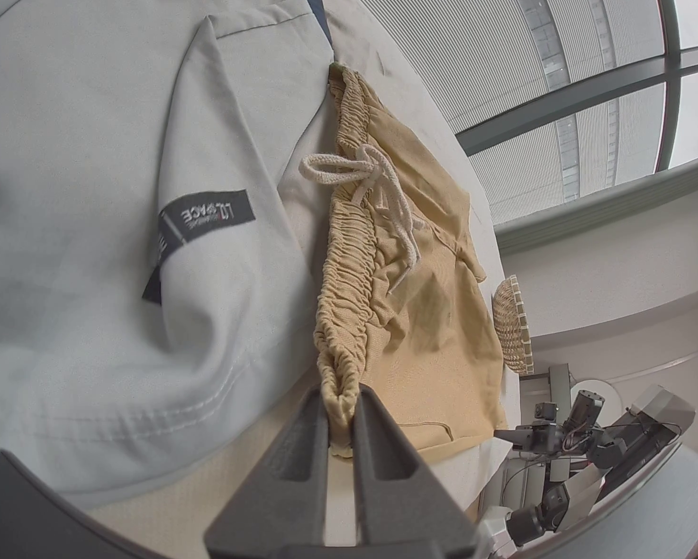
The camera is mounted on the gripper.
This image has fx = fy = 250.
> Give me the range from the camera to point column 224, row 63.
101 mm
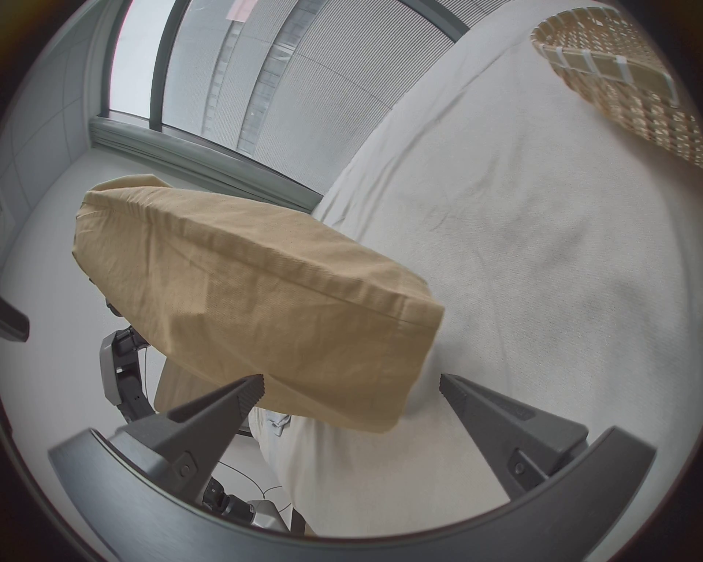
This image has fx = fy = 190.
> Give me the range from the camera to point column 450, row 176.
225 mm
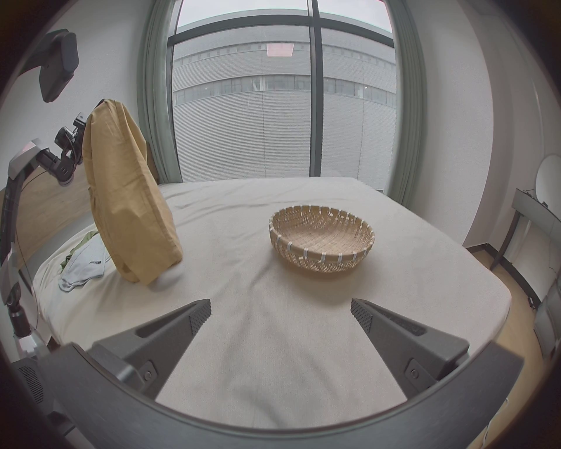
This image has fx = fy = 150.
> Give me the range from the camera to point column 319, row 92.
1012 mm
